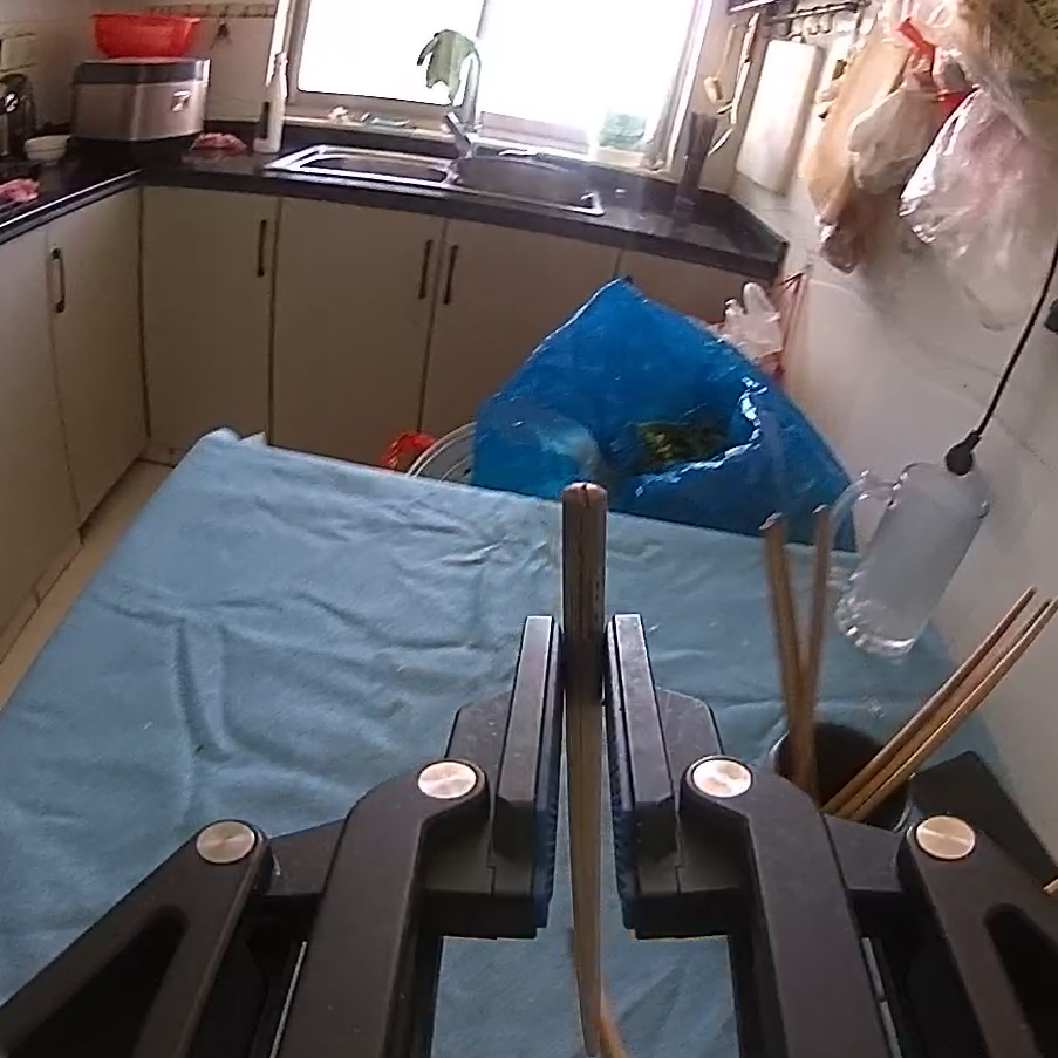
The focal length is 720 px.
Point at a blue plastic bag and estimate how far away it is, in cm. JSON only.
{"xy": [660, 404], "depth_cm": 92.0}
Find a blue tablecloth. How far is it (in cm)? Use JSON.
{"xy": [311, 605], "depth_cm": 47.8}
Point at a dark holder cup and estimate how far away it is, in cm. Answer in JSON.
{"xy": [838, 770], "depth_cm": 35.3}
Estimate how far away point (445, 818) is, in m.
0.07
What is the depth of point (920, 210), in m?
0.69
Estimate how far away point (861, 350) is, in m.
1.08
